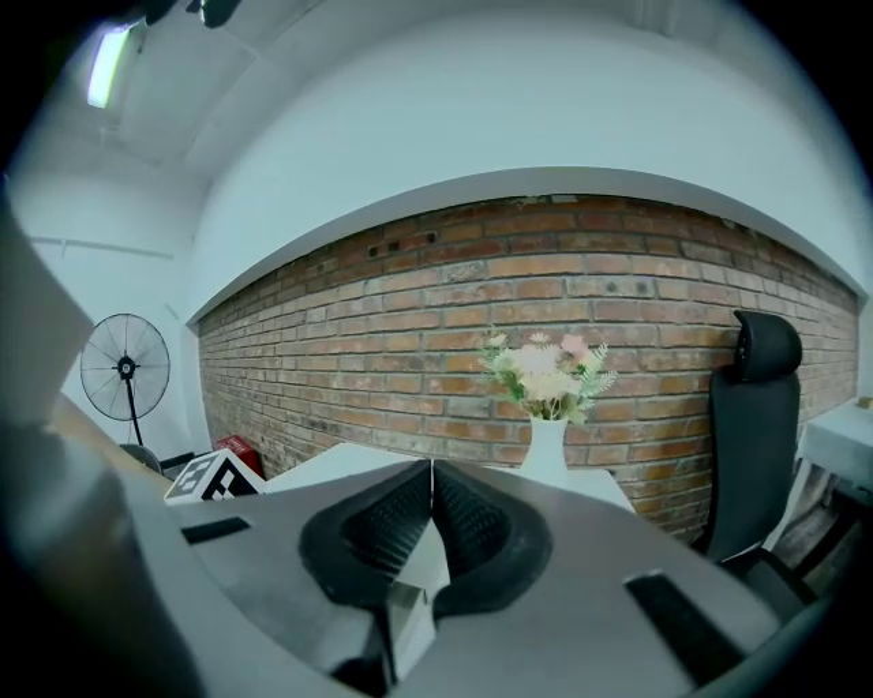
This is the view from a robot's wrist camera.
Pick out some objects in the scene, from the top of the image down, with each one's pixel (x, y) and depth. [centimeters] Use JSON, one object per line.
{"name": "flower bouquet", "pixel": [555, 385], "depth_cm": 25.4}
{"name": "white vase", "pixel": [544, 458], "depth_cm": 27.7}

